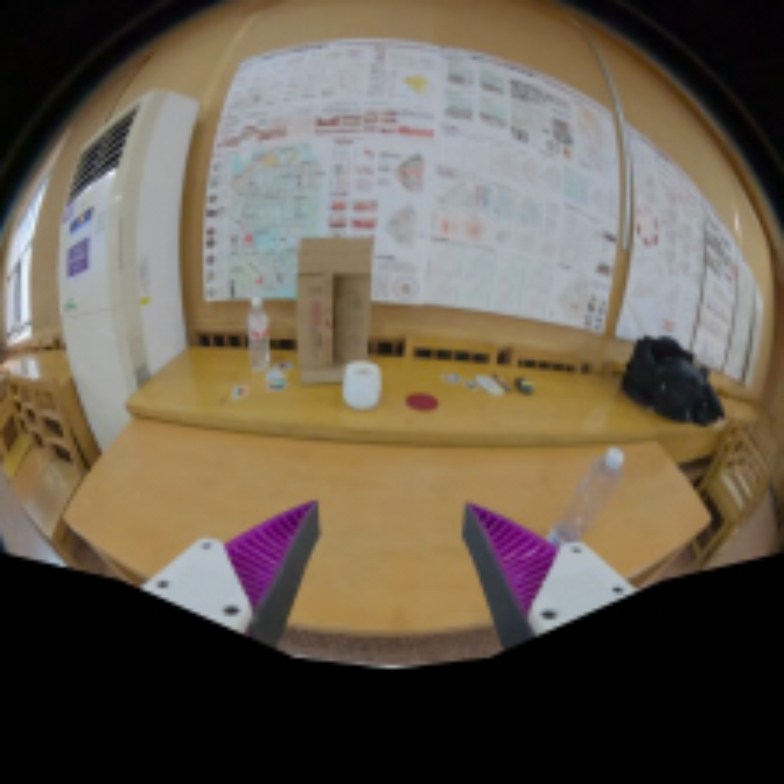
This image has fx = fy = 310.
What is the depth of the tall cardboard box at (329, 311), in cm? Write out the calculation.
Real span ≈ 21.2 cm
Edge pixels: (299, 311), (369, 311)
Span in the image = 369 - 299 = 70 px
Depth = focal length × real span / span in the image = 310 × 21.2 / 70 = 93.9 cm
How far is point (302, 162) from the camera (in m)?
0.80
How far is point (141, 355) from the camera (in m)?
0.76
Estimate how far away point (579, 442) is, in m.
0.77
